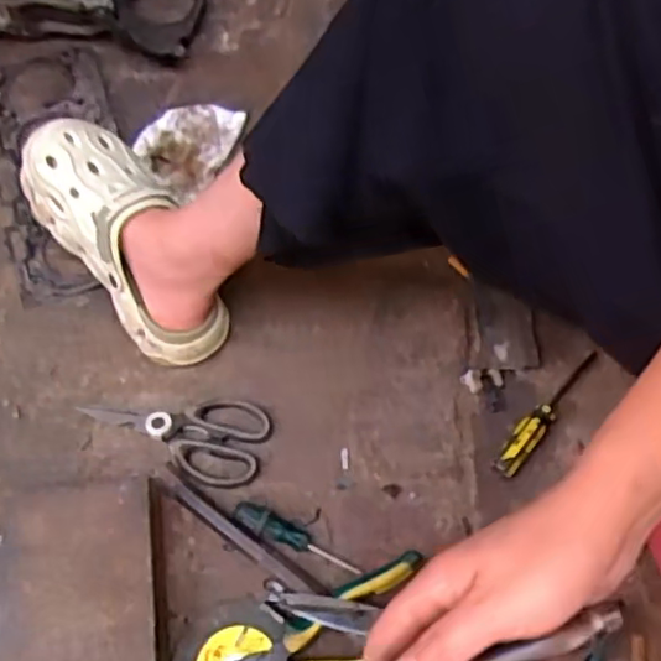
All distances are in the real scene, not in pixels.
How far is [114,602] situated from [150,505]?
7.7 cm

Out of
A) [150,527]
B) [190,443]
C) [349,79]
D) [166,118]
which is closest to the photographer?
[349,79]

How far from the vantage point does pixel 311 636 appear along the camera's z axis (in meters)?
0.657

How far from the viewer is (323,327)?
802 millimetres

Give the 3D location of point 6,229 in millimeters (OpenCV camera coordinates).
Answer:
(-336, -105, 863)

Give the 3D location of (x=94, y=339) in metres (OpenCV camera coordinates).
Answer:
(-0.227, 0.009, 0.800)

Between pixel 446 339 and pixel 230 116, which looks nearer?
pixel 446 339

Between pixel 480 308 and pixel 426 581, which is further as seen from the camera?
pixel 480 308

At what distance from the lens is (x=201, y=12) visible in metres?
0.984

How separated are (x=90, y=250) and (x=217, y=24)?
0.373 metres

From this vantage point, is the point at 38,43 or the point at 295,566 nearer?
the point at 295,566

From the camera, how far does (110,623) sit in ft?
2.063

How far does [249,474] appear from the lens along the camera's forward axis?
2.420 feet

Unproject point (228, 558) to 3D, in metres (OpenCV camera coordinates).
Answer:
(-0.086, 0.194, 0.702)

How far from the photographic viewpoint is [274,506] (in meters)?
0.730

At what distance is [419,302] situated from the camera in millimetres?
823

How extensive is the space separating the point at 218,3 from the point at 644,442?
0.831 meters

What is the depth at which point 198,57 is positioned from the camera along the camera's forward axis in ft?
3.128

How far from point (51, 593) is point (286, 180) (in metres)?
0.365

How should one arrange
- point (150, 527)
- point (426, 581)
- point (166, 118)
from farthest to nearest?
point (166, 118)
point (150, 527)
point (426, 581)

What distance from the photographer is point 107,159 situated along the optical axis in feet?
2.534

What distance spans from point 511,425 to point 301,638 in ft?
0.888

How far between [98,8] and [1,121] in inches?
6.80
